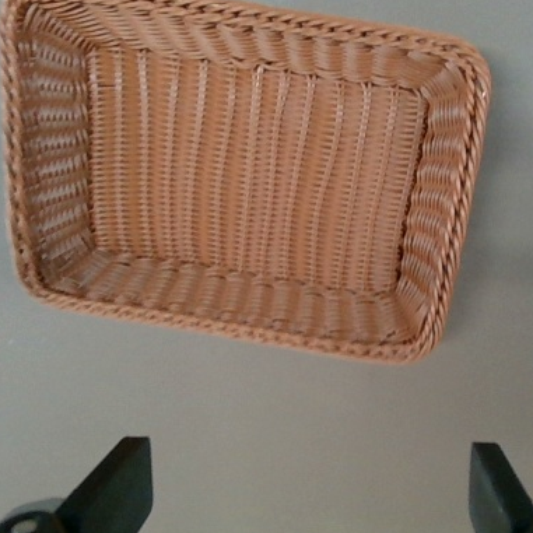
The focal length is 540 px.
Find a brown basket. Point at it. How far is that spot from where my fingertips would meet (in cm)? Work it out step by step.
Where the fingertips would meet: pixel (311, 471), depth ≈ 16.4 cm
Brown basket: pixel (32, 134), depth ≈ 40.7 cm
Forward = object depth - fingertip depth = 40.7 - 16.4 = 24.3 cm
Right of the fingertips ≈ -22.6 cm
Down from the fingertips ≈ -16.2 cm
Distance = sqrt(forward^2 + right^2 + down^2) = sqrt(24.3^2 + (-22.6)^2 + (-16.2)^2) = 36.9 cm
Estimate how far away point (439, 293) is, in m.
0.41
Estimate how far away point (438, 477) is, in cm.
53.7
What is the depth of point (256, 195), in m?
0.46
